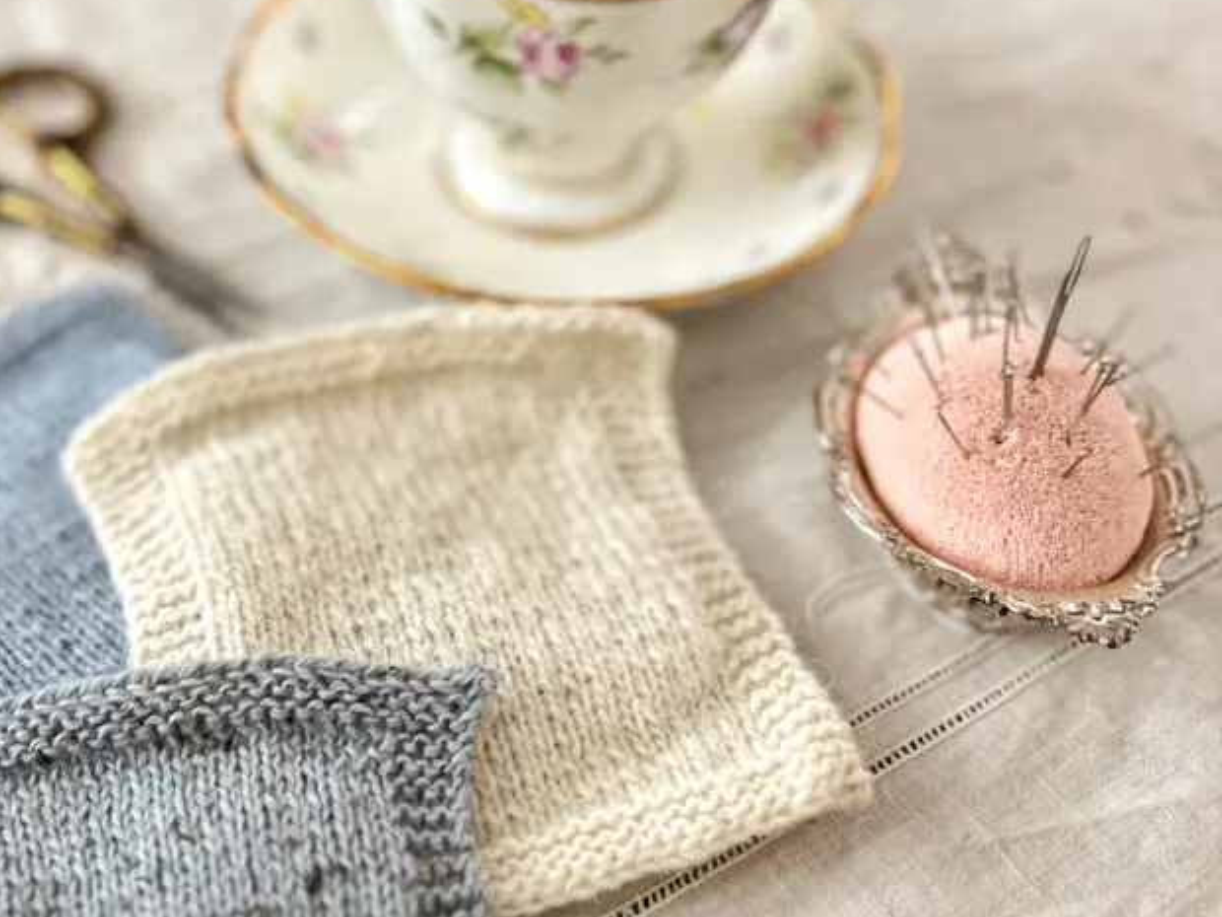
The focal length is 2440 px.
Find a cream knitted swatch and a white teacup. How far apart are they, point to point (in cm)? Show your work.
Cream knitted swatch: at (477, 566), depth ≈ 42.1 cm
White teacup: at (568, 36), depth ≈ 45.1 cm
Gap across the image ≈ 9.9 cm
Depth gap = 45.1 - 42.1 = 3.0 cm
Total distance = √(gap across the image² + depth gap²) = √(9.9² + 3.0²) = 10.3 cm
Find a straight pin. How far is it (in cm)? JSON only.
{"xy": [1059, 308], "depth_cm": 41.4}
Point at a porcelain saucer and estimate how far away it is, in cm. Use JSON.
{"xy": [677, 253], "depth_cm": 48.9}
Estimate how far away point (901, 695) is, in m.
0.42
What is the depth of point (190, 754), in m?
0.39
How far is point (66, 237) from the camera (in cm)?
48.7
